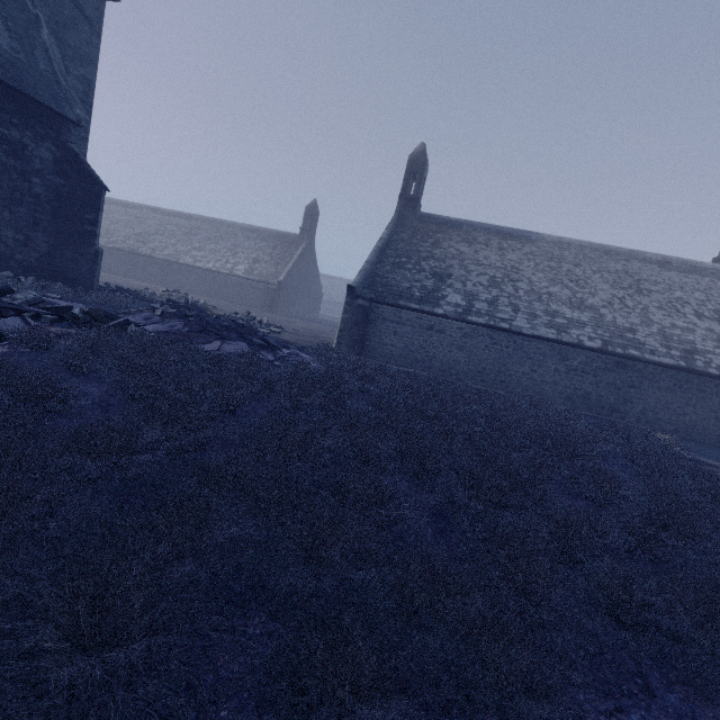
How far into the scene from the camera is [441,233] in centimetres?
2142

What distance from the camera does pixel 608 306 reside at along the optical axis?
17.5 metres

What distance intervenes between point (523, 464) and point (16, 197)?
61.7 ft

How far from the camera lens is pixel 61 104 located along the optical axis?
45.4 feet

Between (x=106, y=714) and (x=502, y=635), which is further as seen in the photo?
(x=502, y=635)

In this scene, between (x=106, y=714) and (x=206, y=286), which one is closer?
(x=106, y=714)

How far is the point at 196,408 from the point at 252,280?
108 ft

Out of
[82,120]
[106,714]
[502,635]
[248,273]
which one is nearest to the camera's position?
[106,714]

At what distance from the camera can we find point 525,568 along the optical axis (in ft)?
9.64

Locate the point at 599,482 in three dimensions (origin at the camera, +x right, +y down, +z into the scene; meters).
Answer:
(3.84, 1.96, 5.78)

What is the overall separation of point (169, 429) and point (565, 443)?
7.00 metres

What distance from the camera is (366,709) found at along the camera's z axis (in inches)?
71.9

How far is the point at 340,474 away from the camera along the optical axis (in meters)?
4.34

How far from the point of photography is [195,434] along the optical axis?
4465 millimetres

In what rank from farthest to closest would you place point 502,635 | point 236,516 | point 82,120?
point 82,120 → point 236,516 → point 502,635

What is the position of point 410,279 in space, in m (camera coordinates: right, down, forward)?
(2.58, -4.15, 18.56)

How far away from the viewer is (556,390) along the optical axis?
53.8 feet

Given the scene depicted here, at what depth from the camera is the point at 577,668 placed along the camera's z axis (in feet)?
7.97

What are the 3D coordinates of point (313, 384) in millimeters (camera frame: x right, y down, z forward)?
(-997, 517, 7691)

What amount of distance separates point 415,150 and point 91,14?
55.6 ft

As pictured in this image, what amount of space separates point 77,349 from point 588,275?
71.9ft

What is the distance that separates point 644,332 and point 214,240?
39.5 meters

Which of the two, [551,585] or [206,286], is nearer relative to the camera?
[551,585]
